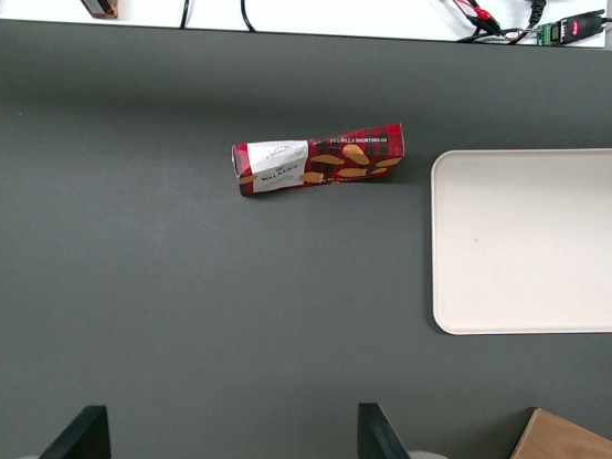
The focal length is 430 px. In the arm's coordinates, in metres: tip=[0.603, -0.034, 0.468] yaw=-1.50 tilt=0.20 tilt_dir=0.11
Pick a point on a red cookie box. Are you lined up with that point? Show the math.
Red cookie box: at (318, 160)
Going straight down, the gripper lands at: (255, 316)
Offset right in the picture ≈ 0.086 m
Offset up in the picture ≈ 0.202 m
Picture right, in the arm's axes = (cos(yaw), sin(yaw)) = (cos(-1.50), sin(-1.50)) = (0.071, -0.997)
Picture up, in the arm's axes = (-sin(yaw), cos(yaw)) = (0.997, 0.071)
Move = offset right × picture right + offset up × picture up = 0.086 × (0.071, -0.997) + 0.202 × (0.997, 0.071) = (0.208, -0.071) m
New position = tip + move = (0.603, -0.034) + (0.208, -0.071) = (0.811, -0.105) m
Length of the move = √(0.208² + (-0.071)²) = 0.220 m
Lined up (within 0.02 m)? 0.220 ≥ 0.02, so no
